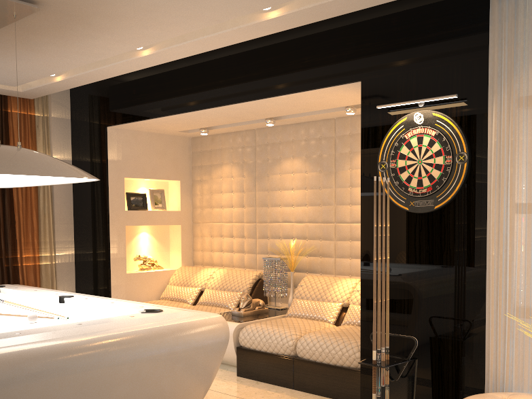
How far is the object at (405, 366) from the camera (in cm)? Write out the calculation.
Opposite edges: (371, 341), (417, 341)
True size ≈ 29.0 cm
Apparent size = 417 - 371 = 46 px
Focal length ≈ 600 px
Distance = focal length · true size / apparent size = 600 · 29.0 / 46 = 378.3 cm
